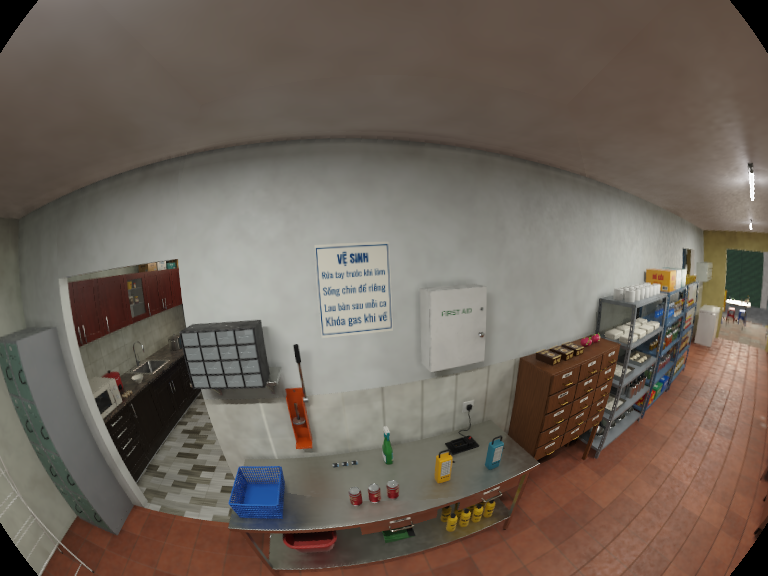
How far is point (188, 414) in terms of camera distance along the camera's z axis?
2962 mm

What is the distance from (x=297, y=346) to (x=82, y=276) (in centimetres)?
297.2

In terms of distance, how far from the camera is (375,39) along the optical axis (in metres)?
0.568

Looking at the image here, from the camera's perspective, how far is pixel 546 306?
1.804 m

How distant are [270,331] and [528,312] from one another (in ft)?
5.591

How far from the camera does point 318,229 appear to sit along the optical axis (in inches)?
53.97

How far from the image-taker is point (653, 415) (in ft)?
6.548

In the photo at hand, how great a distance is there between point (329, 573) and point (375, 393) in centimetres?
145.8

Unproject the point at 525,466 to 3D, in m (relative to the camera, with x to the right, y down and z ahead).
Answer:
(0.854, 1.078, 1.233)

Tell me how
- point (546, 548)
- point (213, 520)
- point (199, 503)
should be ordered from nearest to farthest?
1. point (546, 548)
2. point (213, 520)
3. point (199, 503)

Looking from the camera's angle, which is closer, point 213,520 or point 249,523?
point 249,523

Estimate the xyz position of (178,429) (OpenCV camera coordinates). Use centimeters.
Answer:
(-277.5, 191.1, 256.5)

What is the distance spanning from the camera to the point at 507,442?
1496mm

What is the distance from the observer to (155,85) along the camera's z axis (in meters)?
0.500

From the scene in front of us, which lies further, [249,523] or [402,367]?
[402,367]

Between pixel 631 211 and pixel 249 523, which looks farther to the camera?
pixel 631 211

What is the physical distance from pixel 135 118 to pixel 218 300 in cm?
102.2

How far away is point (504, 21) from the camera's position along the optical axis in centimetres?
43.7

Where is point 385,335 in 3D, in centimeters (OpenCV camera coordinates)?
(0.9, 27.0, 152.4)

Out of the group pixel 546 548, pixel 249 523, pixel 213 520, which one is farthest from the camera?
pixel 213 520

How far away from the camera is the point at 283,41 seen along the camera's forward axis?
20.51 inches

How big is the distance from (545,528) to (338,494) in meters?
1.690

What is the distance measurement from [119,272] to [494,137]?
435.7 cm
